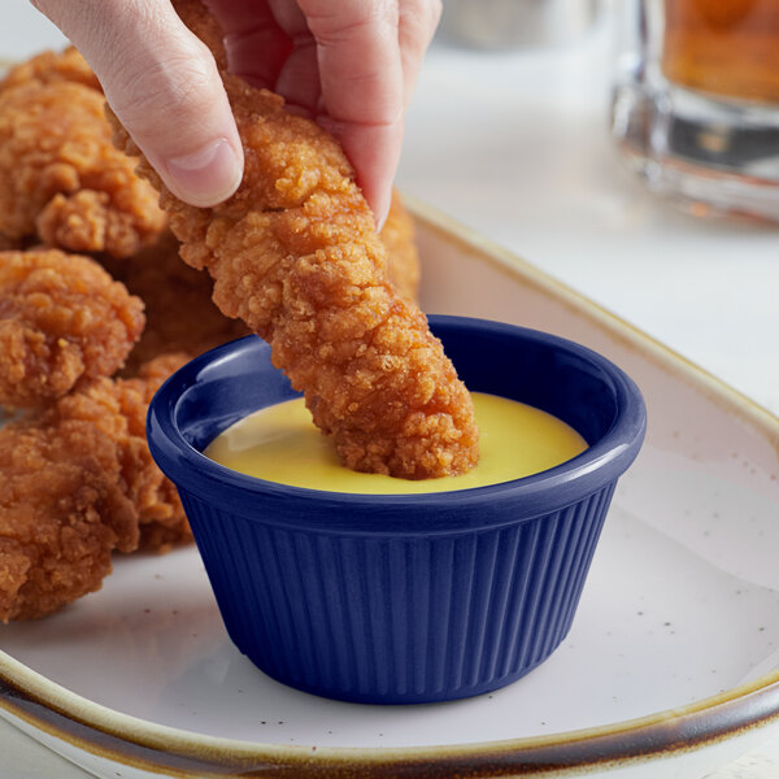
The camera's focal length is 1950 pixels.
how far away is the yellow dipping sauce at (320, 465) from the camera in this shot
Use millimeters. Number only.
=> 320
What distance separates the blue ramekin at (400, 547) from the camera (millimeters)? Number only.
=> 300
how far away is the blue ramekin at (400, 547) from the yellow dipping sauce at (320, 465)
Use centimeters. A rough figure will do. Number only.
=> 3
